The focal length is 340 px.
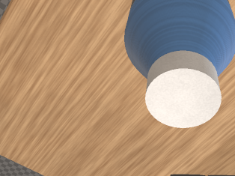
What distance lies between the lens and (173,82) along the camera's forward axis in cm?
12.9

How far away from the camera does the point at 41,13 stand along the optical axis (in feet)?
0.959

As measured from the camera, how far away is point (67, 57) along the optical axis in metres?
0.316

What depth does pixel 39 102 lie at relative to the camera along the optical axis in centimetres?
35.5

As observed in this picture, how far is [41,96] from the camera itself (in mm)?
349

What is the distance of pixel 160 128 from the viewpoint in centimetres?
35.5

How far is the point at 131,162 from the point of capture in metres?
0.392

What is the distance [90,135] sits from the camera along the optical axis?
37.3 cm
